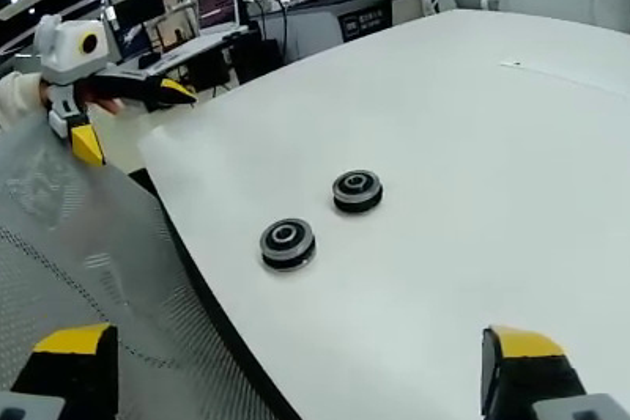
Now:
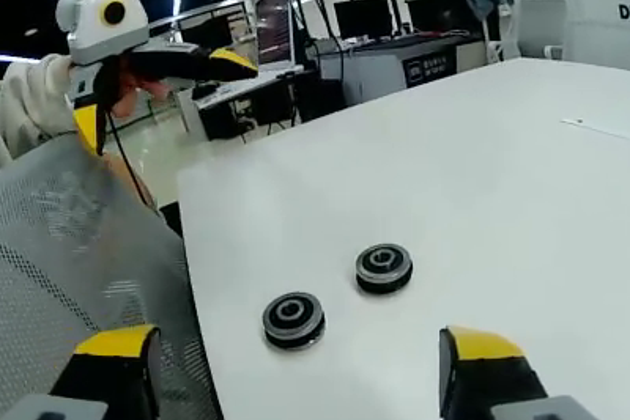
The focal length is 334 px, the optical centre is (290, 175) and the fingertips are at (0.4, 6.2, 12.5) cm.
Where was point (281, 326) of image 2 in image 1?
[277, 248]
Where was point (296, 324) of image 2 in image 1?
[290, 246]
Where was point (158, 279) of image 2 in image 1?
[138, 239]
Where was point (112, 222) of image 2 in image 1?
[89, 194]
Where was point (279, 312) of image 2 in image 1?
[274, 236]
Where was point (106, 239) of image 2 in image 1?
[85, 211]
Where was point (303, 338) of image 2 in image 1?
[297, 258]
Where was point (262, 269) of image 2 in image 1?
[243, 207]
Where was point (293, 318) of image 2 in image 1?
[287, 240]
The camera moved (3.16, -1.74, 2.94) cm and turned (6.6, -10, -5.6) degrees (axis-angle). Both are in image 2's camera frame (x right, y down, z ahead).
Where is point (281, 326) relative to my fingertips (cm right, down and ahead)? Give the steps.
Same point in image 1: (277, 248)
Lens distortion: small
Corrected for the turn = (277, 248) rotated by (-6.6, 10, 5.6) degrees = (327, 291)
Shift in x = 327 - 281 = 46 px
Pixels from centre = 327 - 290 = 37 px
Depth = (focal length * move right - pixels from centre * move ahead) / shift = (334 * 3.16 - 37 * 2.94) / 46 = (1055.44 - 108.78) / 46 = 946.66 / 46 = 20.6 cm
Right of the camera ~ -0.6 cm
Down from the camera ~ 10.1 cm
From the fingertips = (right, down, depth) - fingertips = (-0.6, 10.1, 20.6) - (0.4, 6.2, 12.5) = (-1.0, 3.9, 8.1) cm
Is that point where the fingertips would close? no
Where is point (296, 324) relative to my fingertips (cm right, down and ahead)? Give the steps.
Same point in image 1: (290, 246)
Lens distortion: small
Corrected for the turn = (290, 246) rotated by (-6.6, 10, 5.6) degrees = (341, 291)
Shift in x = 341 - 296 = 45 px
Pixels from centre = 341 - 290 = 51 px
Depth = (focal length * move right - pixels from centre * move ahead) / shift = (334 * 3.16 - 51 * 2.94) / 45 = (1055.44 - 149.94) / 45 = 905.5 / 45 = 20.1 cm
Right of the camera ~ 0.4 cm
Down from the camera ~ 9.7 cm
From the fingertips = (right, down, depth) - fingertips = (0.4, 9.7, 20.1) - (0.4, 6.2, 12.5) = (0.0, 3.5, 7.6) cm
Is that point where the fingertips would close? no
